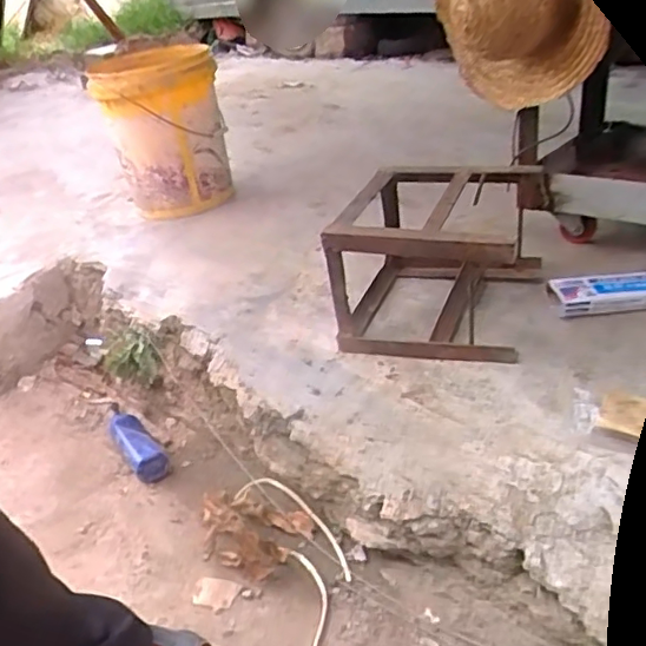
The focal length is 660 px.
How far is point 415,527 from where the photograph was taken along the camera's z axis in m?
0.882

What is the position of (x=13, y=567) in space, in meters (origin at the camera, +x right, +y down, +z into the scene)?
(-0.323, 0.256, 0.687)

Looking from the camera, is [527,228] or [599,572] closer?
[599,572]

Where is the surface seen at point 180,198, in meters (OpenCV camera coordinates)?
(-0.370, -0.324, 1.714)

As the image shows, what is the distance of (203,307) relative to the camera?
131.7 centimetres

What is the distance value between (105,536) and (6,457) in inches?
13.30

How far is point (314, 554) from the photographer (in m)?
1.005

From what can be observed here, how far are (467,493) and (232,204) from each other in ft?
3.659

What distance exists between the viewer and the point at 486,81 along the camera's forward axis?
1.262 meters

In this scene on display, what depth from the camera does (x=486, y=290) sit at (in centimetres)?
121.1

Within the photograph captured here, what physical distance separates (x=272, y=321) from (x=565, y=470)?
0.595 m

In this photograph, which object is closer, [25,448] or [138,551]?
[138,551]

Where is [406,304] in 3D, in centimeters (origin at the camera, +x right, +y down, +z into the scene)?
(15.1, -3.3, 119.7)

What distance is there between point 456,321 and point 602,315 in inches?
9.33

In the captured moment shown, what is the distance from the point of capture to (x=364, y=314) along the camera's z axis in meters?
1.232

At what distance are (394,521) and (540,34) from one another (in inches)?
32.26

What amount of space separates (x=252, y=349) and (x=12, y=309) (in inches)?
26.16

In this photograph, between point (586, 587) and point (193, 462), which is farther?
point (193, 462)

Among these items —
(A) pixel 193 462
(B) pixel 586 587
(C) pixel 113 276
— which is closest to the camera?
(B) pixel 586 587

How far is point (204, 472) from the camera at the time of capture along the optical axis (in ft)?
3.982

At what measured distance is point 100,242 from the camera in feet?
5.511

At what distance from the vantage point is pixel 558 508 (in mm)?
821

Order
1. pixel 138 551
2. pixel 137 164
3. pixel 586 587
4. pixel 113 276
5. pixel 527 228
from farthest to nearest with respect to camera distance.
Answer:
pixel 137 164 → pixel 113 276 → pixel 527 228 → pixel 138 551 → pixel 586 587
